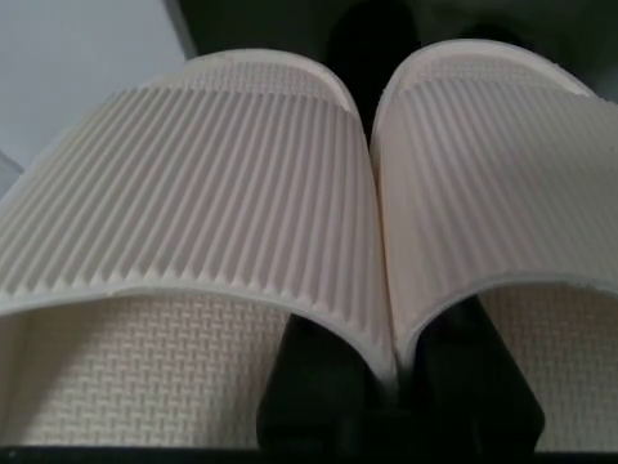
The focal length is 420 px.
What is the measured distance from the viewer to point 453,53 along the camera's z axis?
149 millimetres

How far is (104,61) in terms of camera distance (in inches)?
10.66

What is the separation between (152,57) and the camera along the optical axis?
0.25 m

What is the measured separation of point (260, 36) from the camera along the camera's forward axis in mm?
214

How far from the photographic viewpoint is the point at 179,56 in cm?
24.6

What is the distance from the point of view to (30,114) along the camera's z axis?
0.36 metres

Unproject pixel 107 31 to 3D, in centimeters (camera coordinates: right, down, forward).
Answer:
(-11.2, -11.2, 24.6)

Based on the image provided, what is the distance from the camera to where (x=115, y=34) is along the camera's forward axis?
245mm

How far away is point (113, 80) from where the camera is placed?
11.29 inches

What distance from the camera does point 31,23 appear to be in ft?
0.85
